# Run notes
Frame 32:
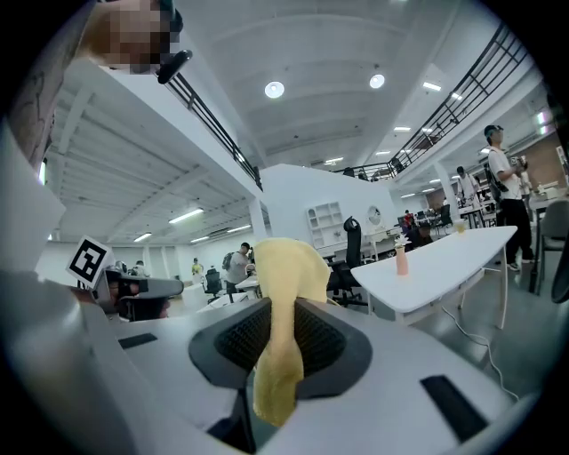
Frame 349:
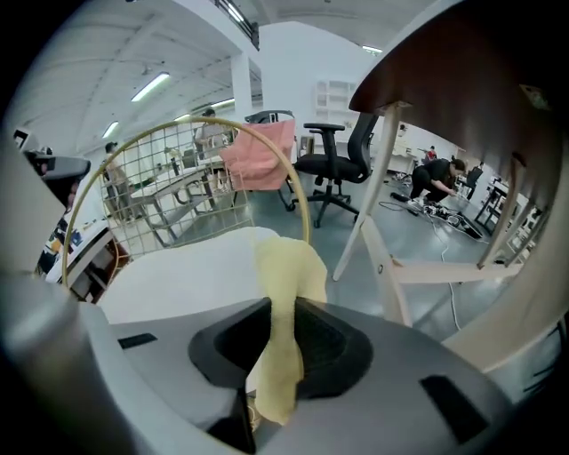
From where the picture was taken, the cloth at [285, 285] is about 0.11 meters away.
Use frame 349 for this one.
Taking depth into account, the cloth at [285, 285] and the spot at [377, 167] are 0.33 meters apart.
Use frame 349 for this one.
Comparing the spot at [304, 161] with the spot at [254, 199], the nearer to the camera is the spot at [304, 161].
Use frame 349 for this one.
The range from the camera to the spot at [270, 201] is 1.48 meters.
